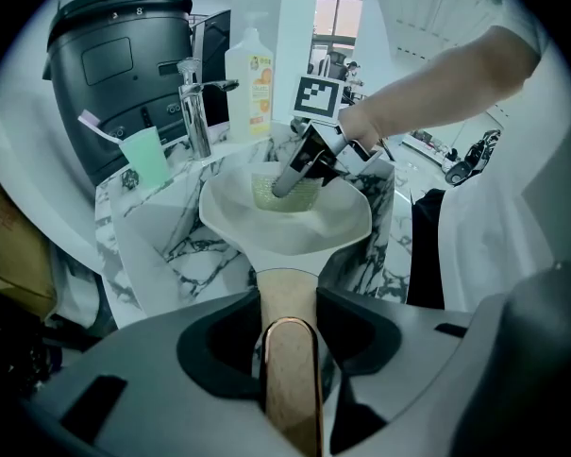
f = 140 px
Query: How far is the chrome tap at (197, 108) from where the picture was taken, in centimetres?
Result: 18.7 centimetres, roughly.
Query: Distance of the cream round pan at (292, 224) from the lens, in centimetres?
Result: It's roughly 32.3 centimetres from the lens.
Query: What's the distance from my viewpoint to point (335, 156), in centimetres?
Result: About 18.7 centimetres from the camera.
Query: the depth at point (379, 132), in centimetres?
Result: Roughly 16.6 centimetres from the viewpoint.
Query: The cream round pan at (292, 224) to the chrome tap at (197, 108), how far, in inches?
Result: It's about 12.0 inches.
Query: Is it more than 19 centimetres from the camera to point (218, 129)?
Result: yes
